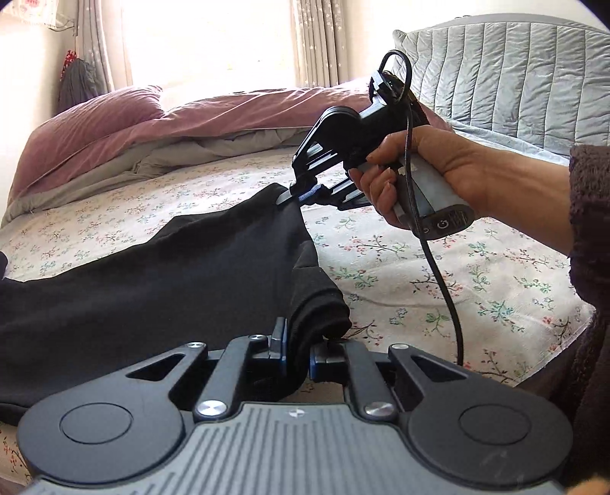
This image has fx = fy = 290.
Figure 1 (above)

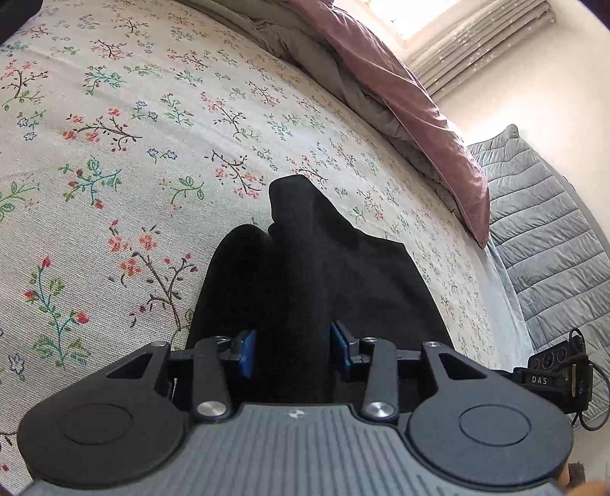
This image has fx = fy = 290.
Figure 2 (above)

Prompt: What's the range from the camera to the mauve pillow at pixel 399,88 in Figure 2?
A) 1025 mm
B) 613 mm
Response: B) 613 mm

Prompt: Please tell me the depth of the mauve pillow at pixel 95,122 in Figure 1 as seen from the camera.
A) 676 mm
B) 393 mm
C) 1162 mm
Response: A) 676 mm

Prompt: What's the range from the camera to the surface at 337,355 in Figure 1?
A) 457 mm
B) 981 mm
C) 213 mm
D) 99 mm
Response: D) 99 mm

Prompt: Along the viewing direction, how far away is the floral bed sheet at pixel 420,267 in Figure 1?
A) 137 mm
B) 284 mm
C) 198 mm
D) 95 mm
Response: B) 284 mm

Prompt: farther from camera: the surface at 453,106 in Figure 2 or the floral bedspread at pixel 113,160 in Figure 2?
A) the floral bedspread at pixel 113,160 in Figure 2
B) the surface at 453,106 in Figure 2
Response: B) the surface at 453,106 in Figure 2

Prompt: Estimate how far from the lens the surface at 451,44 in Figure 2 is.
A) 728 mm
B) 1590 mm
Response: B) 1590 mm

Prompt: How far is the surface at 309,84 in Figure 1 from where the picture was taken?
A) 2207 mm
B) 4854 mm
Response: A) 2207 mm

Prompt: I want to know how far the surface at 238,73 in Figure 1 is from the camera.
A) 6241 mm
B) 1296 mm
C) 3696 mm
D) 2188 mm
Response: D) 2188 mm

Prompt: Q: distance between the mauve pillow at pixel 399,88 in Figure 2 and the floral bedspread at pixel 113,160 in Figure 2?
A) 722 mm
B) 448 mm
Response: A) 722 mm

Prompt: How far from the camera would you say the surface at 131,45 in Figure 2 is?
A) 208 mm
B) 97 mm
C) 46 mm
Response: A) 208 mm

